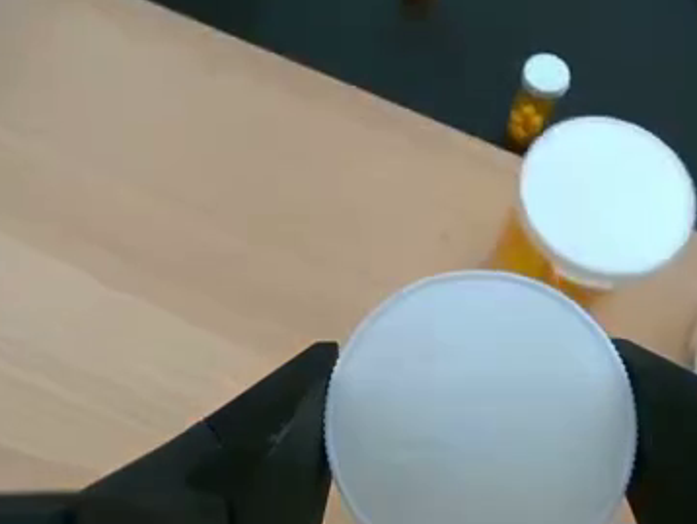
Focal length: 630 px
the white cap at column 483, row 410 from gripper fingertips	0.02 m
